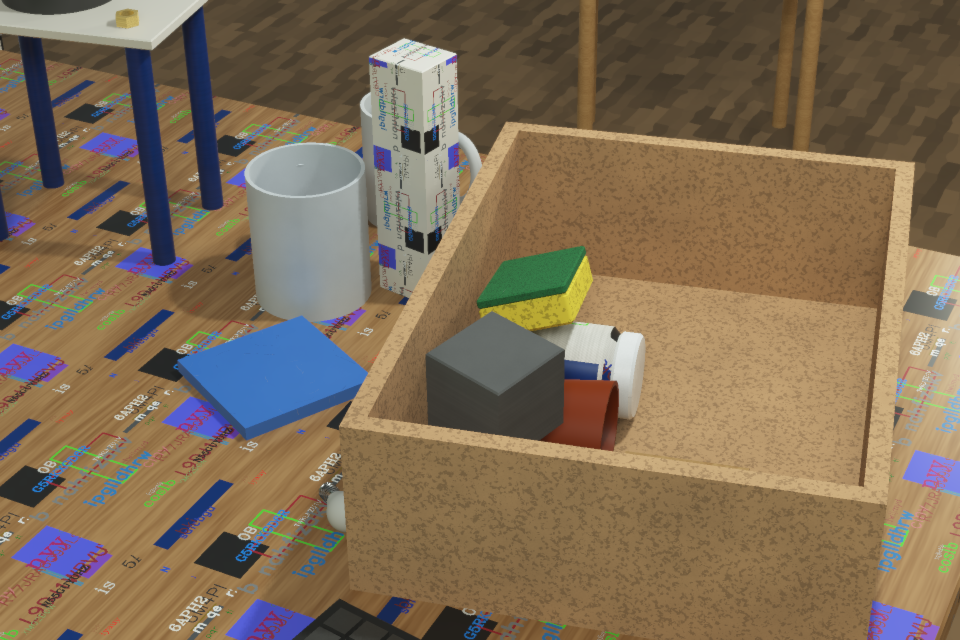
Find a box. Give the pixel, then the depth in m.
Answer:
(413,157), 1.216 m

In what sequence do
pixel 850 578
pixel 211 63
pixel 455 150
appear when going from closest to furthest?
pixel 850 578 < pixel 455 150 < pixel 211 63

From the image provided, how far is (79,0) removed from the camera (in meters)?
1.267

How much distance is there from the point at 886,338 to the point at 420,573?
0.312 meters

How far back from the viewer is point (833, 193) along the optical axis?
4.006 feet

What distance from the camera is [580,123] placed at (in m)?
2.969

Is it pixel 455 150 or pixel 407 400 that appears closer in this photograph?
pixel 407 400

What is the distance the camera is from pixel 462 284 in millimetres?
1140

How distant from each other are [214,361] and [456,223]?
0.206 m

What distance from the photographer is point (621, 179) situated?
1.258 m

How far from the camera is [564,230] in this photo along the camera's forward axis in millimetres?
1293

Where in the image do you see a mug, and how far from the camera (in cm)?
(309,231), 121.9 cm

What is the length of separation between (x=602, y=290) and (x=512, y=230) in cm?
8.3

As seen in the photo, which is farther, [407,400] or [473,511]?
[407,400]

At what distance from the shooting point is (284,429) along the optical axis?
1.146m

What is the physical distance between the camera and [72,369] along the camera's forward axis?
3.971 ft

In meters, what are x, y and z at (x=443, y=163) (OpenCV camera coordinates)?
(-0.027, -0.114, 1.230)

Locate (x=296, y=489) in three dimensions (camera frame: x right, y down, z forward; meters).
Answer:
(-0.118, 0.109, 1.090)

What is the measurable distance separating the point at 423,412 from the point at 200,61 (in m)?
0.414
